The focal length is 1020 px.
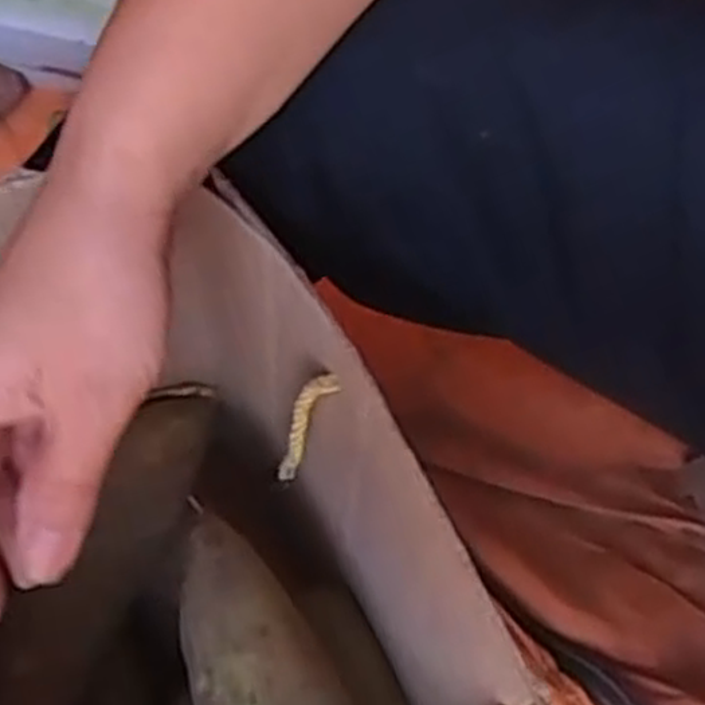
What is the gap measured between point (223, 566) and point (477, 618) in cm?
13.5

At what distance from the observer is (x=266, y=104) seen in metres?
0.314

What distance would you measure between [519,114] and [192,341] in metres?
0.224

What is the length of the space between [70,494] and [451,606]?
0.128 m

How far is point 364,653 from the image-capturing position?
17.40 inches

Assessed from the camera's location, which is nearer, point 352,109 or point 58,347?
point 58,347

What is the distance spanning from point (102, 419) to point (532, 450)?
481 mm

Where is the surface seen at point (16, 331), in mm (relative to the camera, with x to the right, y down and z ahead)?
(-90, -6, 271)

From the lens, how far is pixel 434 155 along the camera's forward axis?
1.320 feet

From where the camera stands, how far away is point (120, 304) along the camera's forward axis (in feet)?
0.905

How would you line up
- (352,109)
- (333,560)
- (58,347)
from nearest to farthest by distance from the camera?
1. (58,347)
2. (352,109)
3. (333,560)

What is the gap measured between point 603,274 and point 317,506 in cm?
17.2

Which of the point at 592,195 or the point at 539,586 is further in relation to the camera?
the point at 539,586

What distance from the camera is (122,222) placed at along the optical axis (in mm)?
278

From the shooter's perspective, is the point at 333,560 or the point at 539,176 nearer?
the point at 539,176

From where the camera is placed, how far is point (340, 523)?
0.451 metres

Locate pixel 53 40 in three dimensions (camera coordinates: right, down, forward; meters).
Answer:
(-0.236, -0.245, 0.789)

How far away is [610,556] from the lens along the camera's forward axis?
681mm

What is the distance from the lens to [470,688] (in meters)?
0.341

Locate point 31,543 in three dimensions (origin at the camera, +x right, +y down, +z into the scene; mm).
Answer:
(-92, 54, 292)

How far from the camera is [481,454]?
714 mm

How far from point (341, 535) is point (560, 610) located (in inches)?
10.01

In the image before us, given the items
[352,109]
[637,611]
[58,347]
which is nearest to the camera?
[58,347]
